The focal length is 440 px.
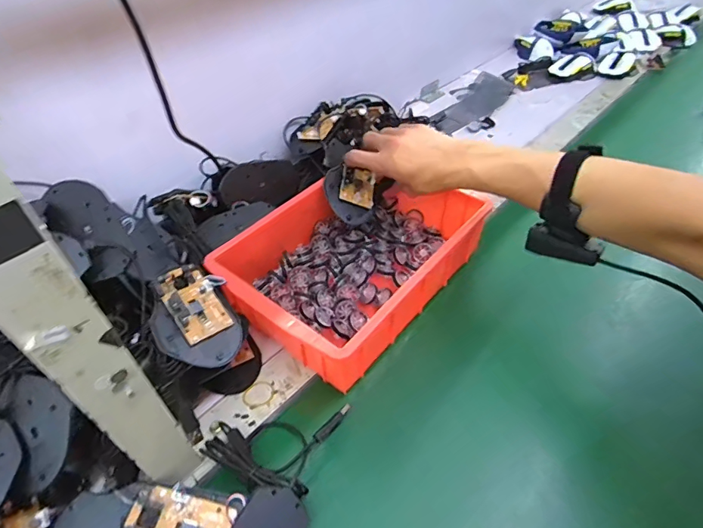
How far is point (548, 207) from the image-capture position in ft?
1.350

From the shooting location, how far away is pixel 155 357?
1.283 ft

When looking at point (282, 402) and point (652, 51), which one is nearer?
point (282, 402)

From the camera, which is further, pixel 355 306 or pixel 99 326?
pixel 355 306

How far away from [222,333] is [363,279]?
0.185 metres

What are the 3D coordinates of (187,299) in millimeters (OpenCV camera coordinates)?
(-160, 35, 428)

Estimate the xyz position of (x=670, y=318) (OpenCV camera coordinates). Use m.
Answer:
(0.308, 0.053, 0.424)

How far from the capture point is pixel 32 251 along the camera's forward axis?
20.1 cm

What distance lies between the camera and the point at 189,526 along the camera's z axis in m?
0.345

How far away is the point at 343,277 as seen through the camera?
0.532 m

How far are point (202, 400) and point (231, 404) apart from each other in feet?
0.101

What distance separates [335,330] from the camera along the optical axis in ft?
1.570

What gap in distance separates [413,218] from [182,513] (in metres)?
0.426

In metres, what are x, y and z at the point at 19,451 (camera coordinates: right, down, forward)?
(-0.247, 0.139, 0.327)

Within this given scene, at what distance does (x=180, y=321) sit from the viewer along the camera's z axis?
407mm

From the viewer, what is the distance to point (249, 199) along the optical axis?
0.577 meters

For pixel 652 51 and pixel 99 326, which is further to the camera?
pixel 652 51

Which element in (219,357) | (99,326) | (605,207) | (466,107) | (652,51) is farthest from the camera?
(652,51)

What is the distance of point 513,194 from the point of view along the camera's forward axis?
0.432 meters

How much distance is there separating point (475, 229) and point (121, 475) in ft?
1.438

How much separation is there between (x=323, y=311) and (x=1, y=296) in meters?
0.329

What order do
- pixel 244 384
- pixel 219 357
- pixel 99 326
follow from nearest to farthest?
pixel 99 326 → pixel 219 357 → pixel 244 384

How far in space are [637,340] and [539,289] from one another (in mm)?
111
